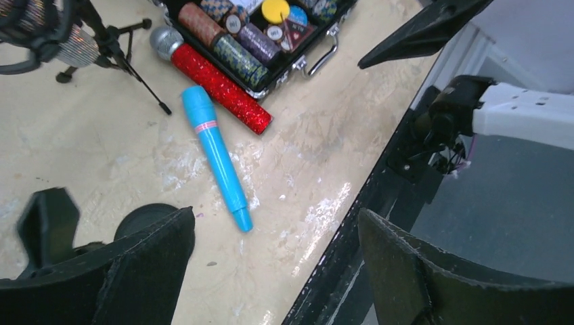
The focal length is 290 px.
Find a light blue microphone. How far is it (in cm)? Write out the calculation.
Location: (197, 105)
Edge pixels: (191, 86), (242, 230)
Apparent size = √((242 − 191)² + (230 − 86)²) = 153 px
Actual size ≈ 23.0 cm
Depth = focal length × actual size / apparent size = 290 × 23.0 / 153 = 43.6 cm
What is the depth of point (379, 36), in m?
0.581
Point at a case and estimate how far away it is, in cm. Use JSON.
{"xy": [290, 63], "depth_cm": 48.5}
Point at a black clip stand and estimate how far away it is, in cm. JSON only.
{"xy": [106, 36], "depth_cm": 36.8}
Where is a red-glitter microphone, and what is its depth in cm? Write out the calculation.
Location: (176, 52)
Edge pixels: (153, 30), (265, 129)
Apparent size = √((265 − 153)² + (129 − 30)²) = 149 px
Actual size ≈ 22.5 cm
Depth = focal length × actual size / apparent size = 290 × 22.5 / 149 = 43.8 cm
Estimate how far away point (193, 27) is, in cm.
45.8
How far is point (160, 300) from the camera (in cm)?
10.5
